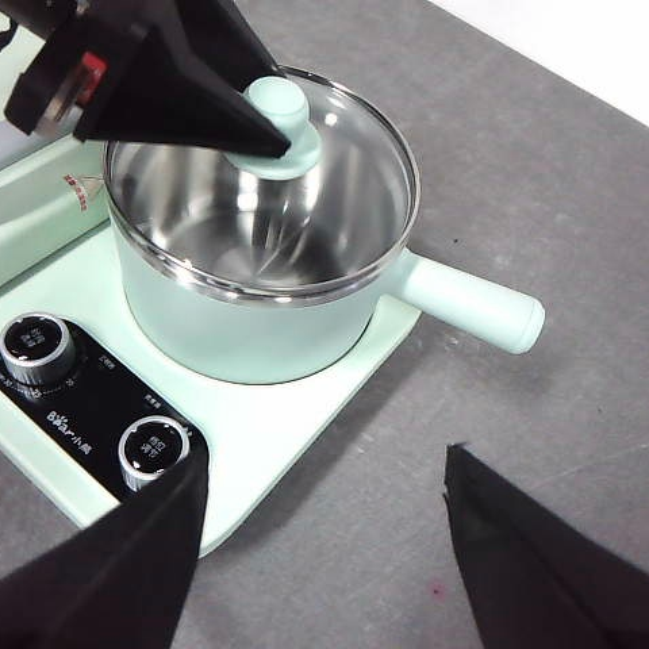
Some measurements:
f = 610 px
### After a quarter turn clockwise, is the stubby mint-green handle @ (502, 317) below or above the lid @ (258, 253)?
below

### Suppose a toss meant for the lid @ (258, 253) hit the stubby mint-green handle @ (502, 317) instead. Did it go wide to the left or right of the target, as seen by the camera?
right

